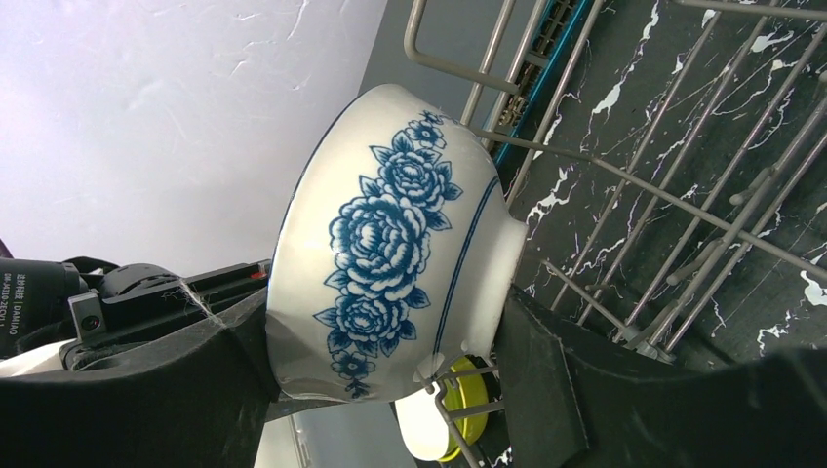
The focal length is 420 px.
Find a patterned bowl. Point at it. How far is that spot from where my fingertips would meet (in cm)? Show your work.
Where the fingertips would meet: pixel (391, 288), depth ≈ 14.9 cm
Patterned bowl: pixel (403, 238), depth ≈ 10.8 cm
Forward = object depth − fingertip depth = 10.8 − 14.9 = -4.1 cm
Right of the fingertips ≈ 0.5 cm
Down from the fingertips ≈ -1.8 cm
Total distance = √(forward² + right² + down²) = √((-4.1)² + 0.5² + (-1.8)²) = 4.5 cm
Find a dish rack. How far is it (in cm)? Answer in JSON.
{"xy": [509, 85], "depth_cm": 23.9}
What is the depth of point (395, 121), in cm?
12.0
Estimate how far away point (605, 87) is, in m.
0.341
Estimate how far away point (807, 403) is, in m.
0.031
